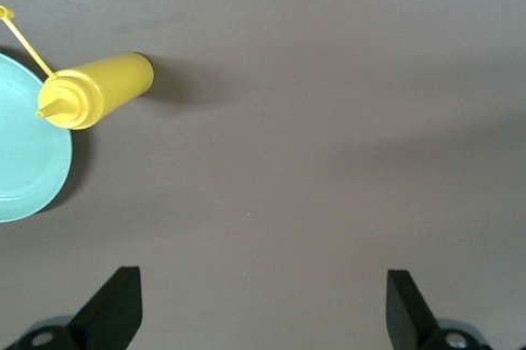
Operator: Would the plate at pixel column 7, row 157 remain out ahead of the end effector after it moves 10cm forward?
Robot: Yep.
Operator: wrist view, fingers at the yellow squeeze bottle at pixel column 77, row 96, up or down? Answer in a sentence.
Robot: Go up to aim at the yellow squeeze bottle at pixel column 77, row 96.
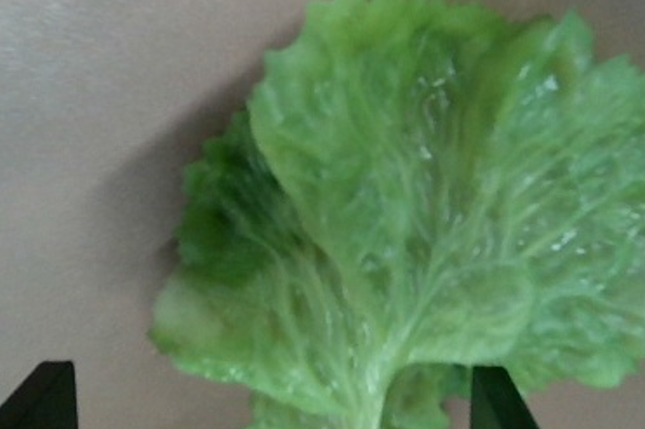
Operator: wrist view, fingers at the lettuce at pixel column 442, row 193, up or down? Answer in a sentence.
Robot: Go up to aim at the lettuce at pixel column 442, row 193.
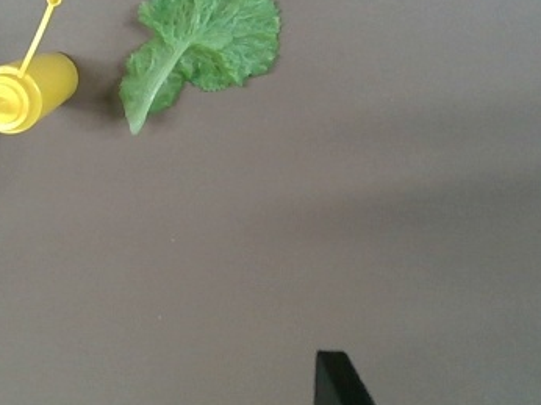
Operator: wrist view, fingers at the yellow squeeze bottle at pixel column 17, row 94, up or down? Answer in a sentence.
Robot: Go up to aim at the yellow squeeze bottle at pixel column 17, row 94.
